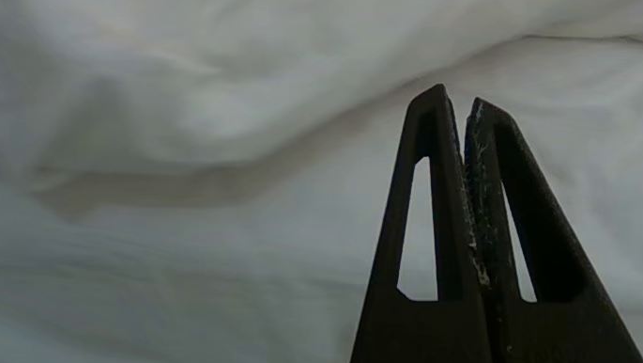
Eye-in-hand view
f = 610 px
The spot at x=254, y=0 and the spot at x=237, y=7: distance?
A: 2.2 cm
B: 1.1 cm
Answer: B: 1.1 cm
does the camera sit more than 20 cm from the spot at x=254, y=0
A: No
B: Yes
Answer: B: Yes
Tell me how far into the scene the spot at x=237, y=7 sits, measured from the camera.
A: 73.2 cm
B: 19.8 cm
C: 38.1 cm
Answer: C: 38.1 cm
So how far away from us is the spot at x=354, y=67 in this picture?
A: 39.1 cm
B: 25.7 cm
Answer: A: 39.1 cm
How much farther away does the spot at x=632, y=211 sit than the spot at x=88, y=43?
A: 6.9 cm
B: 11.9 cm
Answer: A: 6.9 cm
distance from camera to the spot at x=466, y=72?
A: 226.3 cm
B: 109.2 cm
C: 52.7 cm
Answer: C: 52.7 cm
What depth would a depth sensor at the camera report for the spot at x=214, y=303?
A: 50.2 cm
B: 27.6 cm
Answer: A: 50.2 cm
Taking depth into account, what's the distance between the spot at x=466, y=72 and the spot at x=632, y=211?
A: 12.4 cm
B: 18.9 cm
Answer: B: 18.9 cm
